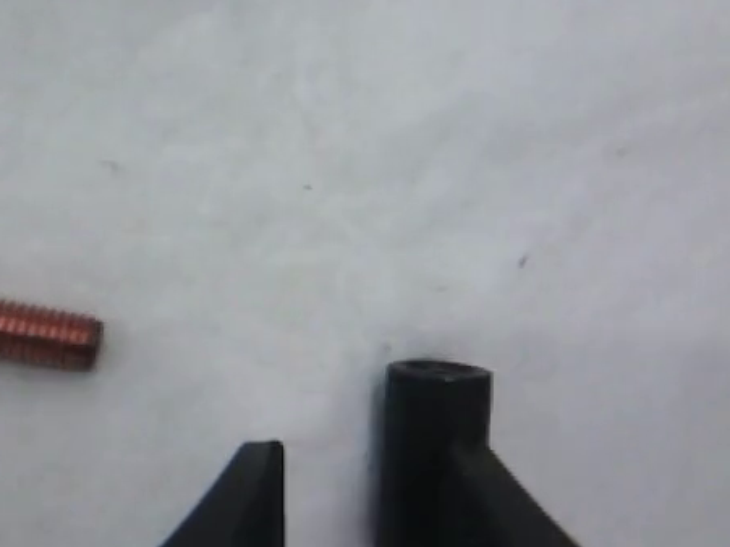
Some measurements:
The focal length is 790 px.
[INFO] the spot at (622, 305) z-depth: 145 mm
[INFO] the spot at (216, 426) observed depth: 132 mm
[INFO] Euclidean distance the spot at (199, 97) to the spot at (667, 408): 99 mm
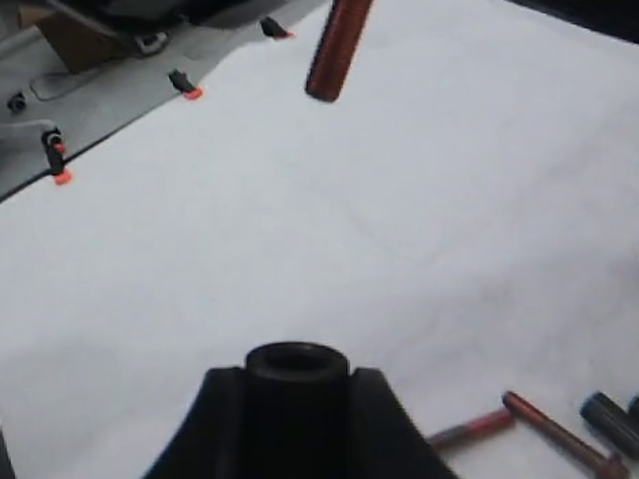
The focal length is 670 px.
[INFO] the spot at (265, 275) z-depth: 524 mm
[INFO] the spot at (457, 417) observed depth: 404 mm
[INFO] Euclidean distance the spot at (548, 154) to the spot at (220, 237): 270 mm
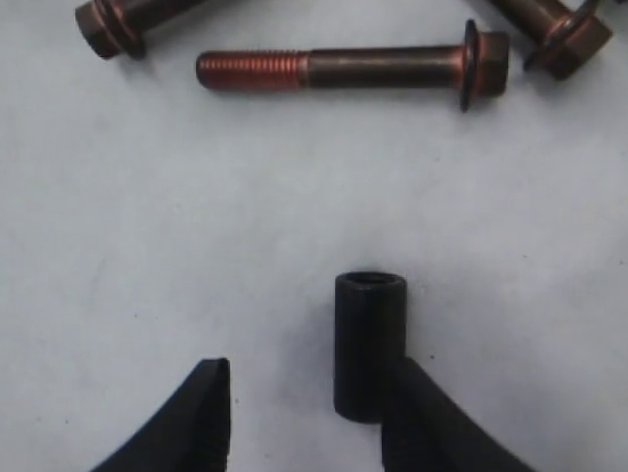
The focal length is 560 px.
[INFO] the spot at (81, 336) z-depth: 161 mm
[INFO] the spot at (445, 416) observed depth: 92 mm
[INFO] Euclidean distance the spot at (83, 253) to the spot at (445, 416): 110 mm
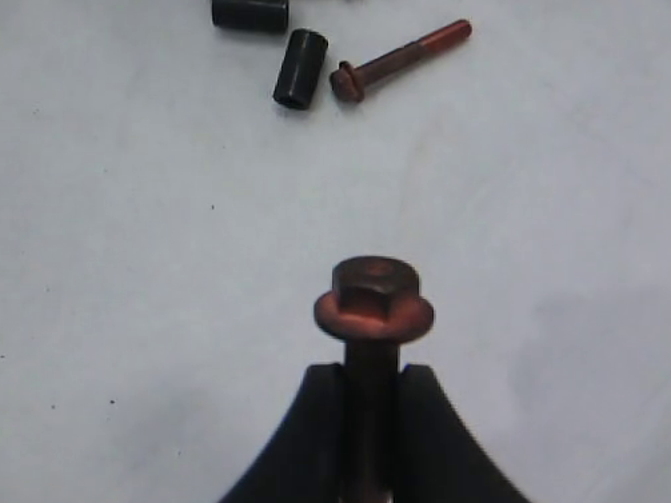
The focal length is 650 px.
[INFO] the spot at (287, 334) z-depth: 290 mm
[INFO] the spot at (188, 326) observed depth: 291 mm
[INFO] Euclidean distance the spot at (615, 416) to the spot at (188, 326): 188 mm
